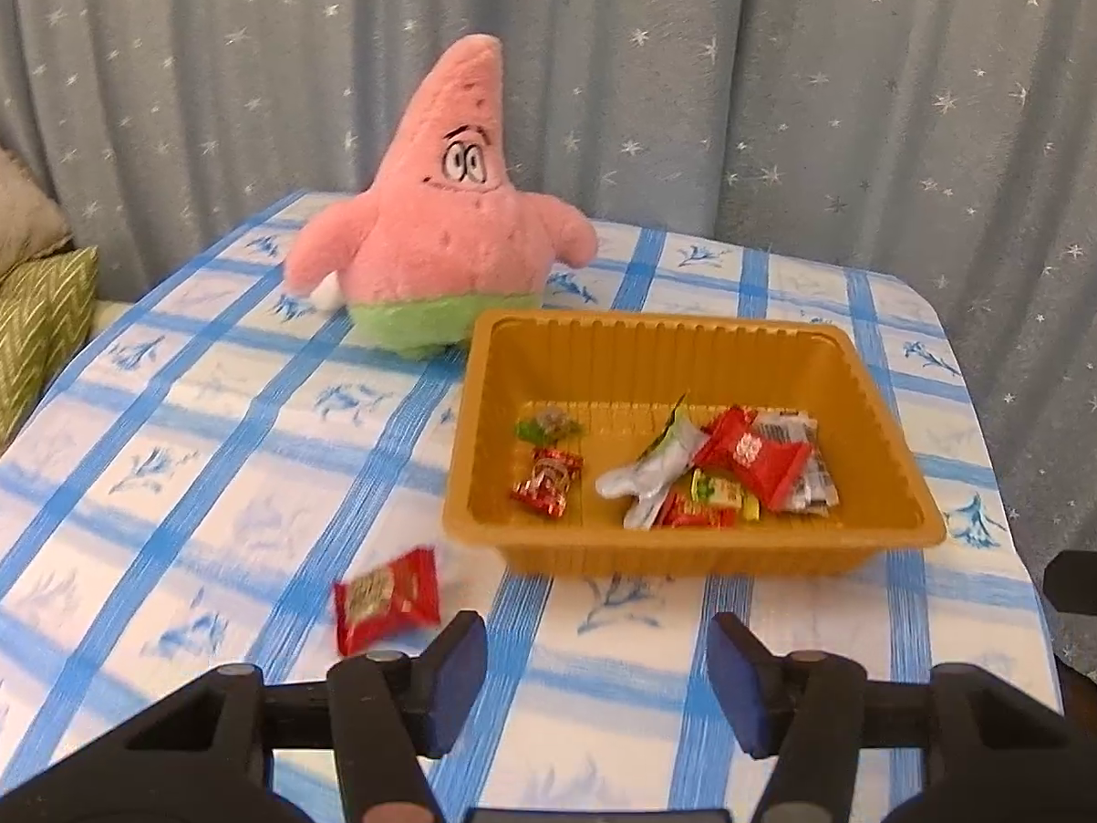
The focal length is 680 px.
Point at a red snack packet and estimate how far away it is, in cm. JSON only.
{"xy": [396, 597], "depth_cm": 33.3}
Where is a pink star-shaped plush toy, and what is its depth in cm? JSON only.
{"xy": [441, 242], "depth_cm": 45.0}
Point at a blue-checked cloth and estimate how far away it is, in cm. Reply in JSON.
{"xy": [223, 456], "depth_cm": 44.1}
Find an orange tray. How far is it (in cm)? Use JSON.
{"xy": [614, 369], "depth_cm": 49.4}
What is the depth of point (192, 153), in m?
0.809
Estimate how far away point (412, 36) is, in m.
0.659
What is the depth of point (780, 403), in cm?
51.2
